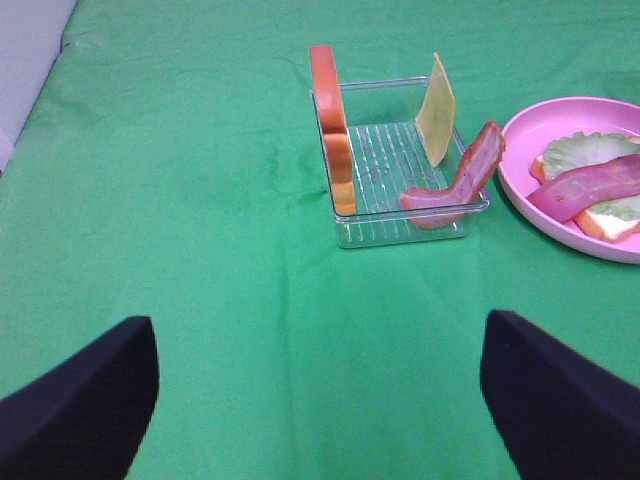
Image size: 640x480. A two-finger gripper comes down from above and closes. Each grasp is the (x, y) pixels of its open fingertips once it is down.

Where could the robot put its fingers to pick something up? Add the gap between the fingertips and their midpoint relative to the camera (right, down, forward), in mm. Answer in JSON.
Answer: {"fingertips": [[398, 143], [504, 156]], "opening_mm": 90, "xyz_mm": [116, -59, 431]}

